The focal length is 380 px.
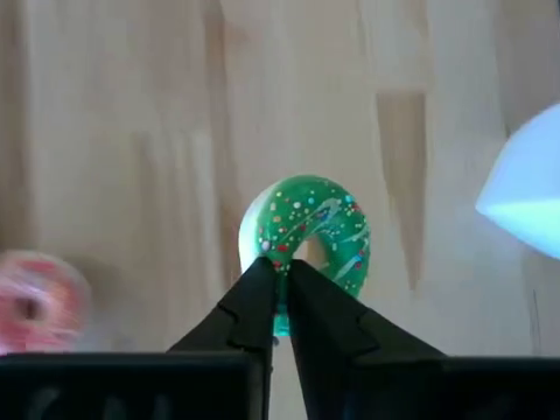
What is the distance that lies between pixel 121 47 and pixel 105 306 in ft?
0.440

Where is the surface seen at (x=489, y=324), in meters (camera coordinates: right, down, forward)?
(0.124, 0.068, 0.232)

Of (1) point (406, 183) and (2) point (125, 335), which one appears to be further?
(1) point (406, 183)

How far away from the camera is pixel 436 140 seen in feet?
0.769

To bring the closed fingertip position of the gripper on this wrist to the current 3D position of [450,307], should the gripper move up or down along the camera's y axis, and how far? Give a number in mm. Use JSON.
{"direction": "down", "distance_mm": 37}

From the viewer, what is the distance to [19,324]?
15.6cm

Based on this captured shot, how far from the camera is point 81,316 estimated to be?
170mm

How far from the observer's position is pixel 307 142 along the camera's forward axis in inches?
8.43

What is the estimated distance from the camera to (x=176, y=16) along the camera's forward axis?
0.662 ft

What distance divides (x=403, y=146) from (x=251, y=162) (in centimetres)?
9.2

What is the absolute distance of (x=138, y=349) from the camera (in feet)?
0.598

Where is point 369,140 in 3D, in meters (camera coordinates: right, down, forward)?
(0.051, -0.040, 0.224)

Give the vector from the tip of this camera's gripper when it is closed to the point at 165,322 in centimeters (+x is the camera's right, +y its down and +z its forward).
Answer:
(-6.0, 3.7, 7.7)

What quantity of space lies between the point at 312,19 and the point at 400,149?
0.092 metres

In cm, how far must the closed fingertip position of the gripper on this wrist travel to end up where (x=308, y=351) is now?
3.2

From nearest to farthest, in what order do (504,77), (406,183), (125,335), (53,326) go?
(53,326) < (125,335) < (406,183) < (504,77)

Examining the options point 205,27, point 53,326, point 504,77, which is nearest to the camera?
point 53,326

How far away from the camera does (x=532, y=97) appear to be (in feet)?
0.833

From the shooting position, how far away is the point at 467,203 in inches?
9.27

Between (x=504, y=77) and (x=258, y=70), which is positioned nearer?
(x=258, y=70)

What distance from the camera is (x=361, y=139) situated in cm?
22.2

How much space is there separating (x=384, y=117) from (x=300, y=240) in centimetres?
14.3

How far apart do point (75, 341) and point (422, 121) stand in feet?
0.739

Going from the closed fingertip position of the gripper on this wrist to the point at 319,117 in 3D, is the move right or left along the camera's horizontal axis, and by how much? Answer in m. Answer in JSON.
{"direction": "right", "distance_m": 0.020}

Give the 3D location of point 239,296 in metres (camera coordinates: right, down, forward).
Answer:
(-0.009, 0.018, 0.079)

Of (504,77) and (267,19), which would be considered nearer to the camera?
(267,19)

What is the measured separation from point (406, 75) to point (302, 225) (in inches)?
6.45
